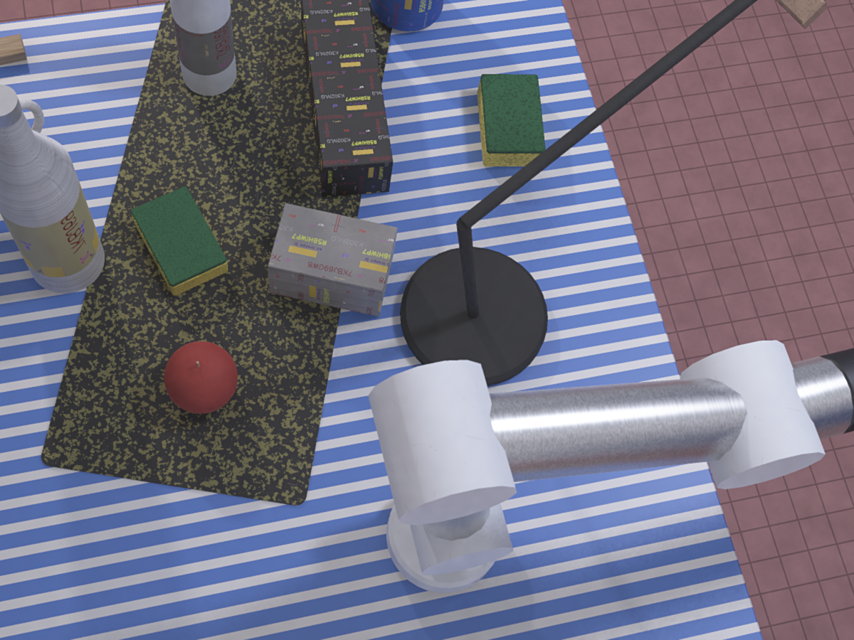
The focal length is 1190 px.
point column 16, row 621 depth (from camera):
1.092m.
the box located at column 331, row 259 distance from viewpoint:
1.184m.
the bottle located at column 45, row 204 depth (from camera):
1.047m.
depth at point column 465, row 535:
1.003m.
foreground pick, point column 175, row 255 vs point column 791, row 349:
Point column 175, row 255.
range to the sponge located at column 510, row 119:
1.306m.
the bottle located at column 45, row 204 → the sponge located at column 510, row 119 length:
0.514m.
